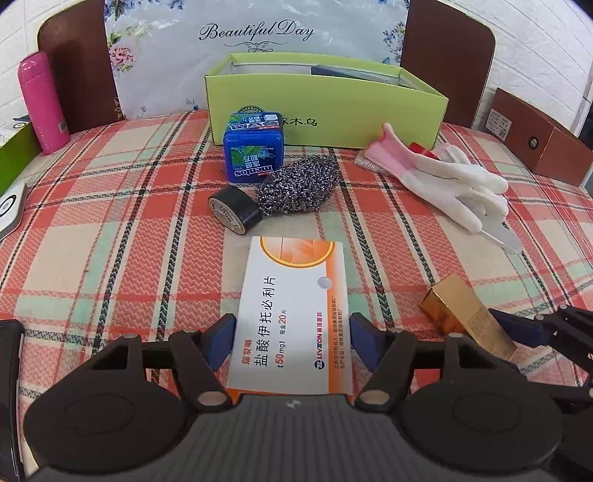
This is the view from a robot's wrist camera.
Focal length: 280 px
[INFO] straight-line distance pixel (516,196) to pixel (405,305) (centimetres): 30.8
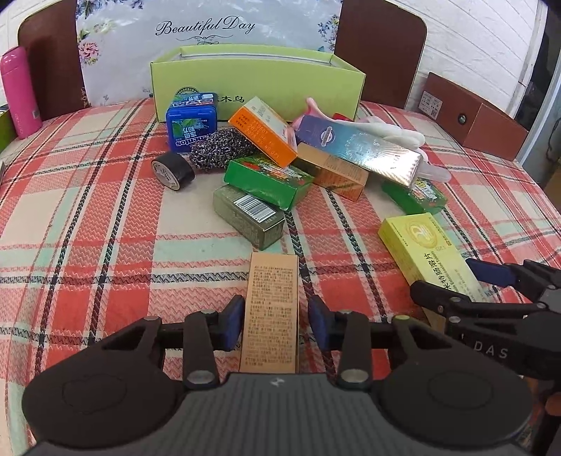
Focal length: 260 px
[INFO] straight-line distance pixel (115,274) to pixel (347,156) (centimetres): 24.4
